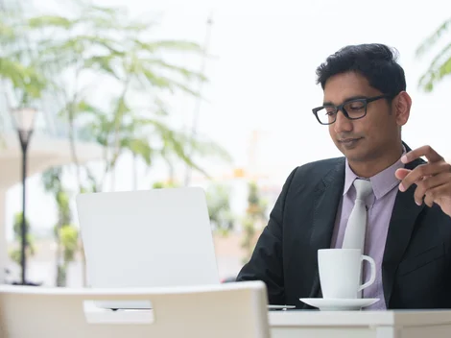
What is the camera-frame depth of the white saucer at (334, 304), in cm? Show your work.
Edge pixels: (300, 300), (378, 300)
Actual span parallel to the image plane ≈ 14.3 cm
Span in the image = 378 − 300 = 78 px
Focal length ≈ 860 px
Distance from the camera = focal length × actual span ÷ span in the image = 860 × 14.3 ÷ 78 = 157.7 cm
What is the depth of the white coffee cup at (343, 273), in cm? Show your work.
Edge pixels: (318, 271), (376, 271)
Actual span parallel to the image plane ≈ 11.0 cm
Span in the image = 376 − 318 = 58 px
Distance from the camera = focal length × actual span ÷ span in the image = 860 × 11.0 ÷ 58 = 163.1 cm
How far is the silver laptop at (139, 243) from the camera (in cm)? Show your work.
Edge pixels: (80, 236), (212, 236)
Actual span parallel to the image plane ≈ 26.4 cm
Span in the image = 212 − 80 = 132 px
Distance from the camera = focal length × actual span ÷ span in the image = 860 × 26.4 ÷ 132 = 172.0 cm
